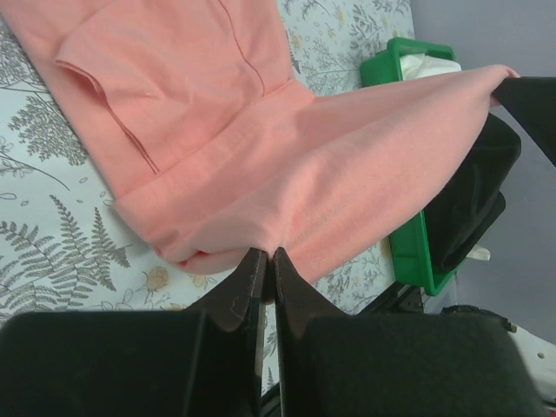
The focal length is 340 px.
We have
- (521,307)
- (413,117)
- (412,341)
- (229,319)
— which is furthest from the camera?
(521,307)

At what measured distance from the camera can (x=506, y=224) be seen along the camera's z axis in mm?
645

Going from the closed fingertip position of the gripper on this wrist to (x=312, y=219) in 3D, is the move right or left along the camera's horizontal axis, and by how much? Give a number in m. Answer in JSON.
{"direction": "right", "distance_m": 0.021}

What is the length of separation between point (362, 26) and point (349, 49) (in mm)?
61

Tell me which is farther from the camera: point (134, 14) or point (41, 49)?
point (134, 14)

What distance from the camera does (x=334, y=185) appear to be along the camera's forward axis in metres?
0.17

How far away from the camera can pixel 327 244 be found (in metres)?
0.17

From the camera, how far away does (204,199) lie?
26.3 centimetres

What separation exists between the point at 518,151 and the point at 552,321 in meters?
0.42

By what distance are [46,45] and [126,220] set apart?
0.400ft

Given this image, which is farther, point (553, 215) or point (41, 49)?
point (553, 215)

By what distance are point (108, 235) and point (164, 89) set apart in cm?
12.0

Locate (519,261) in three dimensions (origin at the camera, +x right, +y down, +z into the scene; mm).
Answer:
(479, 97, 650)

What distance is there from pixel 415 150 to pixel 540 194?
0.56m

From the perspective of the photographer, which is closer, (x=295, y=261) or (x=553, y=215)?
(x=295, y=261)

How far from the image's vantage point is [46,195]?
21.7cm

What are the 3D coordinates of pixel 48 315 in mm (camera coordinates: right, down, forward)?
(-22, 10, 33)

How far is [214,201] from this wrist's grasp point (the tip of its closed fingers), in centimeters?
12.2

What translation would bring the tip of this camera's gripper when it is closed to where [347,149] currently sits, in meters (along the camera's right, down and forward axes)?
(0.042, -0.051, 0.032)

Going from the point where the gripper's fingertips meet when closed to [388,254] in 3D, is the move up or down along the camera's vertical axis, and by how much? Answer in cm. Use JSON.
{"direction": "down", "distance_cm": 5.0}

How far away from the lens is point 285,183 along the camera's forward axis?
0.535 feet

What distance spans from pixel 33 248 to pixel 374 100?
0.25 meters

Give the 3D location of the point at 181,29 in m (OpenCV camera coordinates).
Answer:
(-0.075, -0.152, 0.282)

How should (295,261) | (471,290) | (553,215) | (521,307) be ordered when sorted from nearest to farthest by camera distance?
(295,261), (553,215), (521,307), (471,290)

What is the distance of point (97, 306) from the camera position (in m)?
0.24

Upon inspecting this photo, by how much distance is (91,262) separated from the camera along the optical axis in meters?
0.23

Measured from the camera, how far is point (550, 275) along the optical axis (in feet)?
2.04
